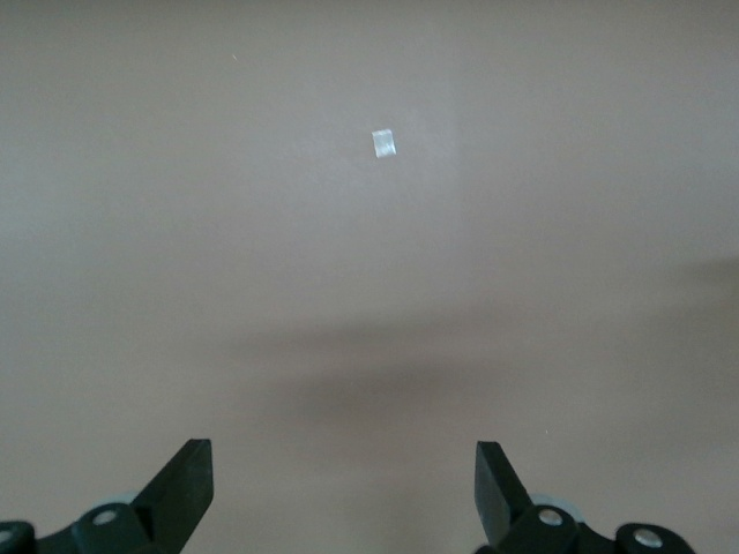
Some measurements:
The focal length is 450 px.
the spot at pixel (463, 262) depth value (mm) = 576
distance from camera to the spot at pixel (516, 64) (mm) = 544
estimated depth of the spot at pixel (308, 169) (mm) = 561
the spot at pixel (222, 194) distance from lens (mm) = 566
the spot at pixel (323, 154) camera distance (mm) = 559
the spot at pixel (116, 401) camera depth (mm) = 603
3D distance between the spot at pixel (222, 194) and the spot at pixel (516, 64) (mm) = 399
